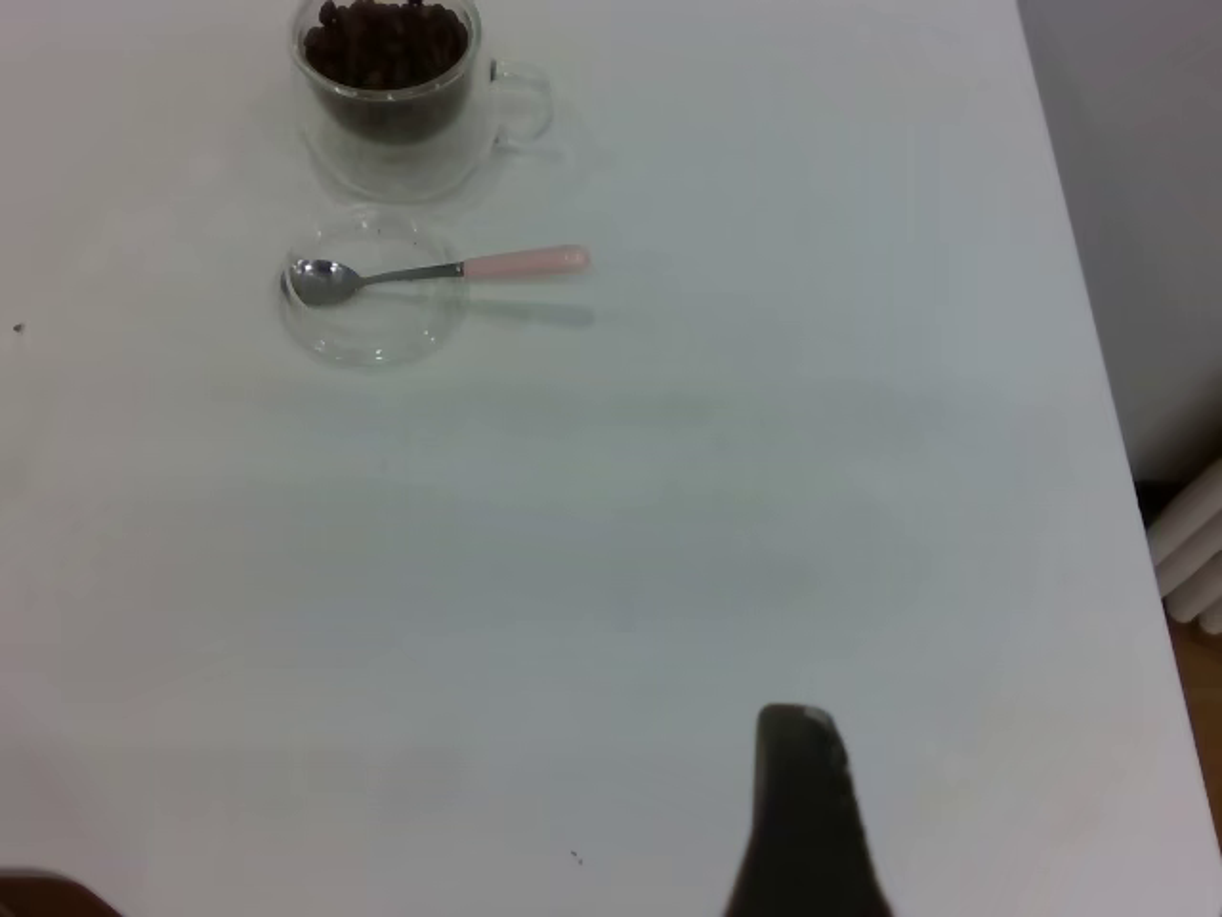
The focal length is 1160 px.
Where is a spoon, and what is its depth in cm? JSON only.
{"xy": [319, 281], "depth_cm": 54.7}
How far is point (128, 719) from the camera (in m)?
0.449
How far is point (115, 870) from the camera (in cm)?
42.3
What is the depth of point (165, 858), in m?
0.426
